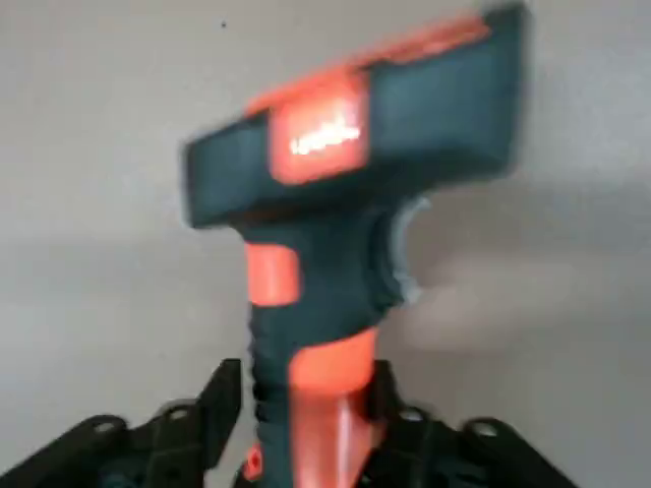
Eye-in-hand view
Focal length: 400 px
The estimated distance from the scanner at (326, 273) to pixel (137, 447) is 70 millimetres.
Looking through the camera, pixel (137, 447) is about 98 millimetres away.
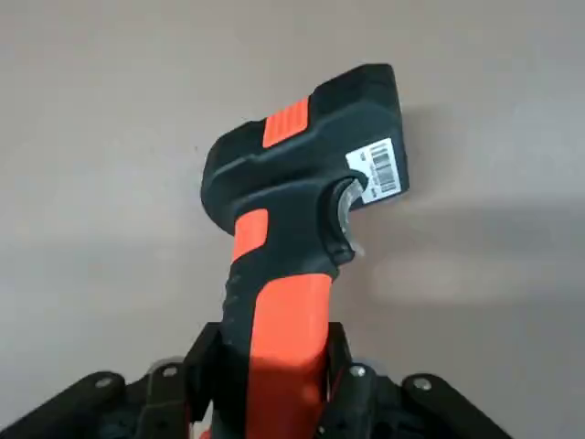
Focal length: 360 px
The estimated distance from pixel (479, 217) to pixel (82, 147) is 269 millimetres.
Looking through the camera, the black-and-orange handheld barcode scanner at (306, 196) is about 141 millimetres away.
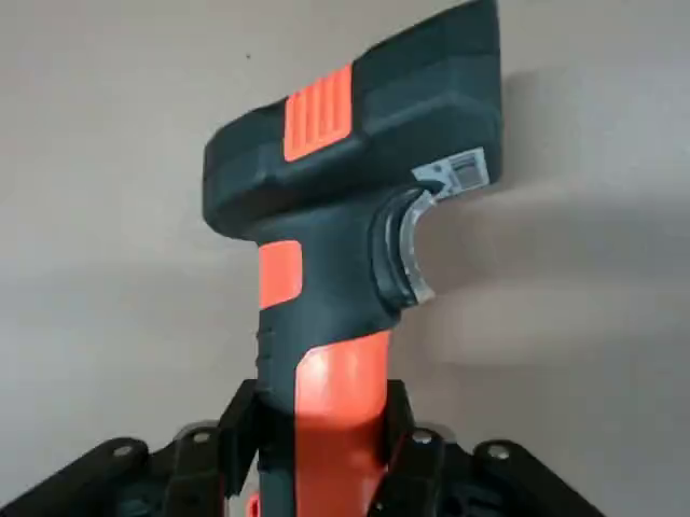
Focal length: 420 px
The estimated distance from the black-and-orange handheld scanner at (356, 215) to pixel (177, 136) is 115 millimetres.
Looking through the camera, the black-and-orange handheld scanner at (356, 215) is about 125 millimetres away.
